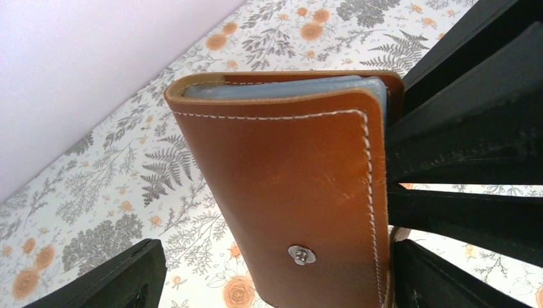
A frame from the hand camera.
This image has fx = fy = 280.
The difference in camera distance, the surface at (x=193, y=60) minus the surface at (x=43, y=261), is 10.6 centimetres.
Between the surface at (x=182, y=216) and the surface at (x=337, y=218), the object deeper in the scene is the surface at (x=182, y=216).
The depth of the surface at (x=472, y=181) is 9.2 centimetres.
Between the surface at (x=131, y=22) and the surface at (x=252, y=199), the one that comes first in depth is the surface at (x=252, y=199).
